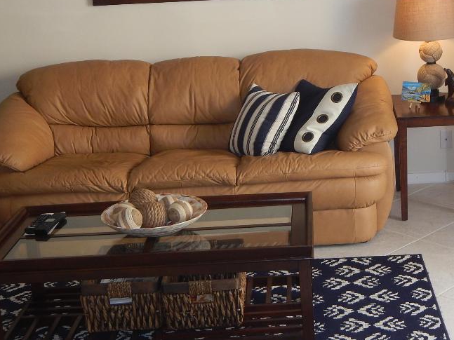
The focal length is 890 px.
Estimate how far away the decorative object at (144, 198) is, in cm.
362.2
